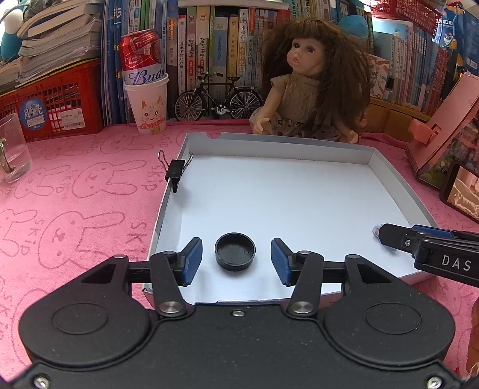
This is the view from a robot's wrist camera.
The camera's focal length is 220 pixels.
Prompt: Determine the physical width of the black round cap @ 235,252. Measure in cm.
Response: My estimate is 3.4 centimetres.

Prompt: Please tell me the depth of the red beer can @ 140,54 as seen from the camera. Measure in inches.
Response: I'd say 10.7 inches.

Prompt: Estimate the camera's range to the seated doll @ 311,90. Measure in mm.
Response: I'd say 324 millimetres.

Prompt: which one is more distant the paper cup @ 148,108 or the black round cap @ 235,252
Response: The paper cup is the farther one.

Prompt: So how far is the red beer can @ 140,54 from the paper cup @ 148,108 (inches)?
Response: Just about 3.7 inches.

